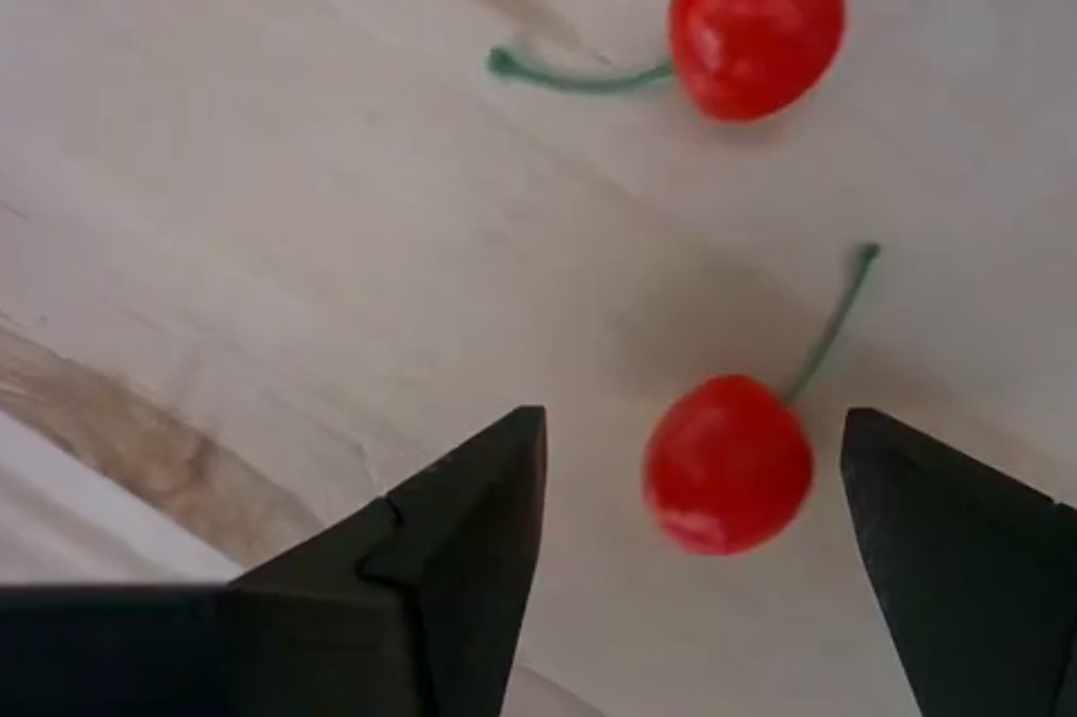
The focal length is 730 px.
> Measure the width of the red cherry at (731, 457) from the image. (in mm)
24 mm.
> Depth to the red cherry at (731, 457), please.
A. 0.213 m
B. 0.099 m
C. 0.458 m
B
